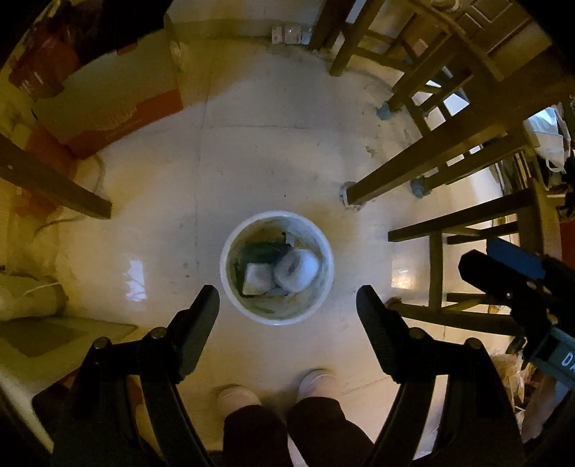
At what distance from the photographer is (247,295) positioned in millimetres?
364

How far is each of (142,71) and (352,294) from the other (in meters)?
0.732

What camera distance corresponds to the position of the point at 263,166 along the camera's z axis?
0.527 metres

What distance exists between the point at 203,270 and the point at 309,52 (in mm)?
835

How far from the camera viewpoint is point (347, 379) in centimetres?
49.6

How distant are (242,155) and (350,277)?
412 millimetres

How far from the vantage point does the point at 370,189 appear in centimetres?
46.0

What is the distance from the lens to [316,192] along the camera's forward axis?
0.548 m

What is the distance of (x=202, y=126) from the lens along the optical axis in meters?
0.507

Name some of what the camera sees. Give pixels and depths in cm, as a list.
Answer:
- folded white paper (256, 278): 35.3 cm
- white round trash bin (230, 287): 31.7 cm
- crumpled white wad (297, 269): 35.9 cm

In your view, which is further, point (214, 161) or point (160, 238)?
point (214, 161)

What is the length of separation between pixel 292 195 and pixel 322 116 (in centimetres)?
28.0

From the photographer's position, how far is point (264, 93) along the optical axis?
0.562m

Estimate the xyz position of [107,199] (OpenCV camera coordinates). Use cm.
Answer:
(-46.4, -8.3, 42.4)

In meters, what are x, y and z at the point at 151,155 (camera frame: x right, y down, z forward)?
(-0.350, -0.197, 0.467)

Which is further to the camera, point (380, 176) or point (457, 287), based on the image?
point (457, 287)

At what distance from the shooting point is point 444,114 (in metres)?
0.579

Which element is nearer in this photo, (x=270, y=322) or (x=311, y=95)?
(x=270, y=322)
